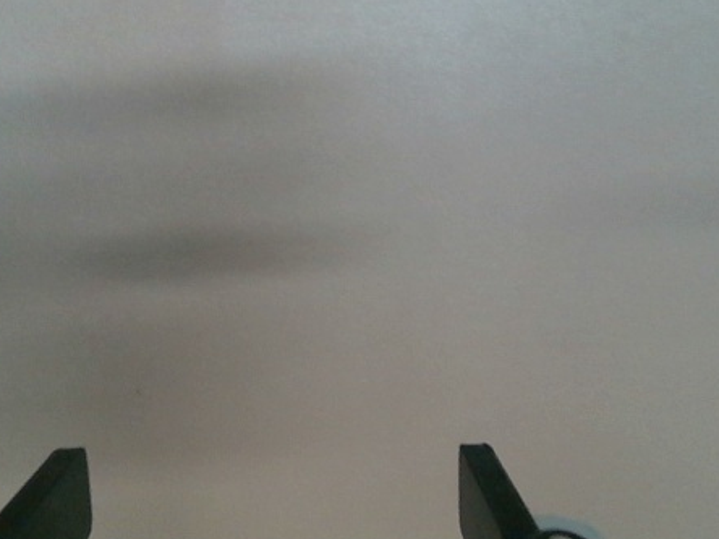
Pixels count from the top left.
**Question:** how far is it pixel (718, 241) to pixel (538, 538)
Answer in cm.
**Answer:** 40.3

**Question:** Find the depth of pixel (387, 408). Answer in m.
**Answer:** 0.484

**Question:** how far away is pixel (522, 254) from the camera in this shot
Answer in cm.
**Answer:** 44.5

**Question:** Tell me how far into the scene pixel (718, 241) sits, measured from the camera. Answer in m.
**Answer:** 0.449

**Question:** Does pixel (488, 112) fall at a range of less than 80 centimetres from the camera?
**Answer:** yes

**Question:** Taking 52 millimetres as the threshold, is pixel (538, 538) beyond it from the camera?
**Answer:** yes

